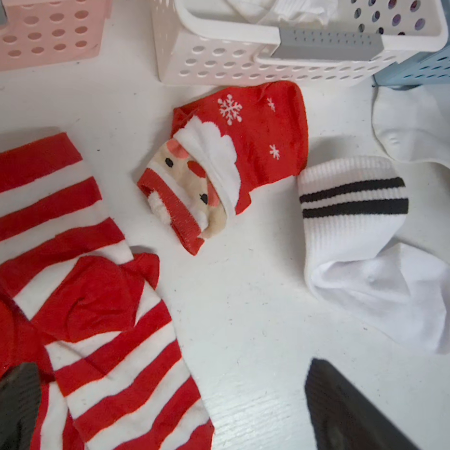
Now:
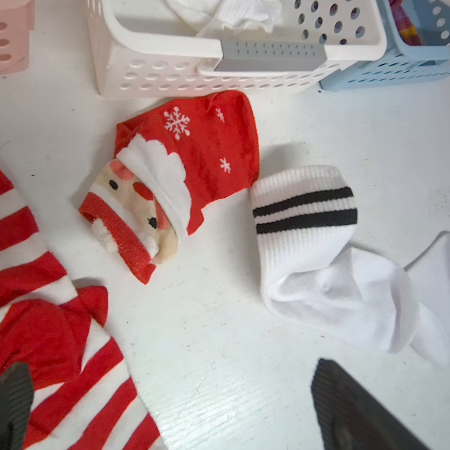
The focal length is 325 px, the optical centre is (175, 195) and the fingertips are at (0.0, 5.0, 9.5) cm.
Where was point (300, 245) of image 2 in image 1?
[347, 231]
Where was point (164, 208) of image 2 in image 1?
[215, 186]
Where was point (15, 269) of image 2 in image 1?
[82, 229]
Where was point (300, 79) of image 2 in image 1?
[354, 71]
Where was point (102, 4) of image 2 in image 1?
out of view
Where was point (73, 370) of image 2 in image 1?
[128, 322]
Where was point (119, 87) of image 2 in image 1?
[179, 73]
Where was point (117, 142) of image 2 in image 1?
[174, 124]
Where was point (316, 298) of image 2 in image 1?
[360, 287]
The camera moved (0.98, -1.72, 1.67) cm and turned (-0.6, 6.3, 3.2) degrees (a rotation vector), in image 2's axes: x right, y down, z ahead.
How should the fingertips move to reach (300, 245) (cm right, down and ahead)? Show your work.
Match in image 1: (347, 231)
Lens distortion: small
With the camera's turn undone = (347, 231) rotated by (0.6, -6.3, -3.2) degrees = (305, 218)
Parallax in y = 218 − 245 = -27 px
Pixels from centre = 218 − 195 = 23 px
Depth = (focal length × move down − pixels from centre × move ahead) / parallax = (325 × (-1.72) − 23 × 1.67) / (-27) = (-559 − 38.41) / (-27) = -597.41 / (-27) = 22.1 cm
Right of the camera ≈ 8.5 cm
Down from the camera ≈ 3.2 cm
Offset = (right, down, depth) − fingertips = (8.5, 3.2, 22.1) − (0.0, 5.0, 9.5) = (8.5, -1.8, 12.6) cm
Is that point where the fingertips would close? no
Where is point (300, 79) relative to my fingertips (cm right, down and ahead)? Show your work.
Match in image 1: (354, 71)
Lens distortion: small, but non-square pixels can throw off triangulation
Depth by eye ≈ 27.0 cm
Right of the camera ≈ 10.5 cm
Down from the camera ≈ -9.0 cm
Offset = (right, down, depth) − fingertips = (10.5, -9.0, 27.0) − (0.0, 5.0, 9.5) = (10.5, -14.0, 17.5) cm
Is that point where the fingertips would close? no
